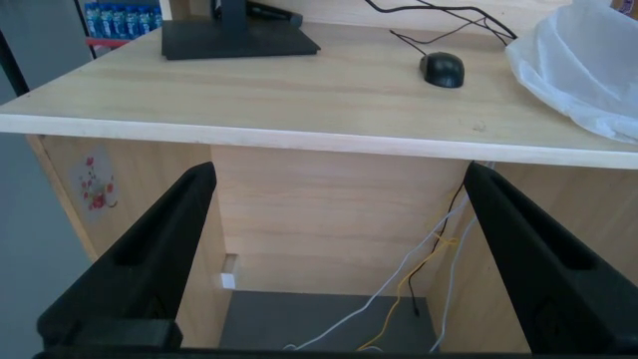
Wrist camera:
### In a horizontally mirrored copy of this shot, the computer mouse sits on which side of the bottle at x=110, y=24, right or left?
left

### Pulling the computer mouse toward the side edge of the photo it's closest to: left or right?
right

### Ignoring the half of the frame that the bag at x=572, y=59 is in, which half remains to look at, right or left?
left

